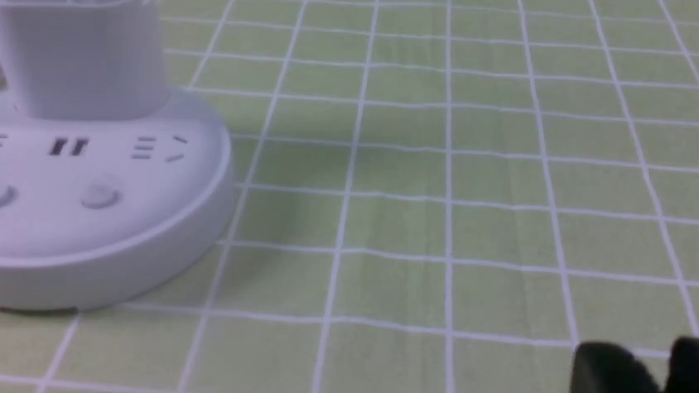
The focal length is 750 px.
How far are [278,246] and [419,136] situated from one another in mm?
114

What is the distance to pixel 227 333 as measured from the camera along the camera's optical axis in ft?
0.96

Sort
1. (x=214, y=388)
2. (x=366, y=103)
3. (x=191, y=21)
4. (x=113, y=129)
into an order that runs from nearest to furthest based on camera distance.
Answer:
(x=214, y=388) → (x=113, y=129) → (x=366, y=103) → (x=191, y=21)

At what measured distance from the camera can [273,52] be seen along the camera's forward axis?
0.47 m

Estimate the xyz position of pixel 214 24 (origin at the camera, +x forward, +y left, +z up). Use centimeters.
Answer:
(49.2, 8.8, 11.3)

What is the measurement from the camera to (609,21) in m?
0.51

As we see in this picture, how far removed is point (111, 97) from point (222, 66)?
4.94 inches

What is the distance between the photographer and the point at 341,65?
18.13 inches

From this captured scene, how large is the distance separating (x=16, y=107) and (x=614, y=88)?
1.082 ft

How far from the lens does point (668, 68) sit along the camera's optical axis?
472 millimetres

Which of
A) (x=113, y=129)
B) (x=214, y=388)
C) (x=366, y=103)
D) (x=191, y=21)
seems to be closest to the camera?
(x=214, y=388)

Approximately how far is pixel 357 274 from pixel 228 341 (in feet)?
0.21

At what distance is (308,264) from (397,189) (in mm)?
69

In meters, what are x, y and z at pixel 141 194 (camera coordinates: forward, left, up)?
(0.300, 0.083, 0.001)

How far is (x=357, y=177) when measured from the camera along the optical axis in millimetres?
374

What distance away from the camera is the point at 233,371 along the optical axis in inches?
11.05

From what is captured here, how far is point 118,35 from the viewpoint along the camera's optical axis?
320 millimetres

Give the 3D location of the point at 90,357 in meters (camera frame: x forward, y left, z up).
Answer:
(0.280, 0.096, -0.060)

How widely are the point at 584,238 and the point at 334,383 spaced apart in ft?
0.47

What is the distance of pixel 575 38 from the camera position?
0.50 m

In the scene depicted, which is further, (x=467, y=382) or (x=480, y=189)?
(x=480, y=189)

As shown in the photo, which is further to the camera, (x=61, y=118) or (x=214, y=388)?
(x=61, y=118)
